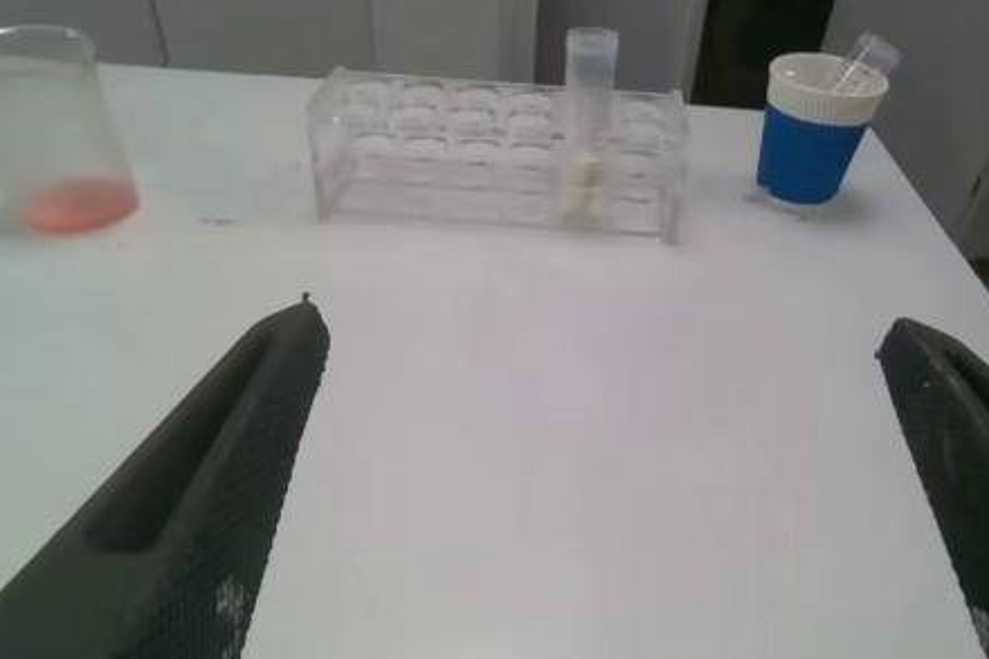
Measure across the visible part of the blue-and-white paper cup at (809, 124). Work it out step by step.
Physical size ≈ 10.5 cm
Edges: (779, 199), (837, 57)
Size in the image = √((837 - 779)² + (199 - 57)²) = 153 px
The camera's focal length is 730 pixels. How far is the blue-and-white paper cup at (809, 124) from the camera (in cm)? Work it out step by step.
Distance from the camera = focal length × physical size / size in the image = 730 × 10.5 / 153 = 50.1 cm
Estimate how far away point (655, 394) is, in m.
0.374
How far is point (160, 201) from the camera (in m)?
0.493
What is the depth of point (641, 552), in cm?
30.4
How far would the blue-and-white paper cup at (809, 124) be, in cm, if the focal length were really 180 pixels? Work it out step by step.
Distance from the camera = focal length × physical size / size in the image = 180 × 10.5 / 153 = 12.4 cm
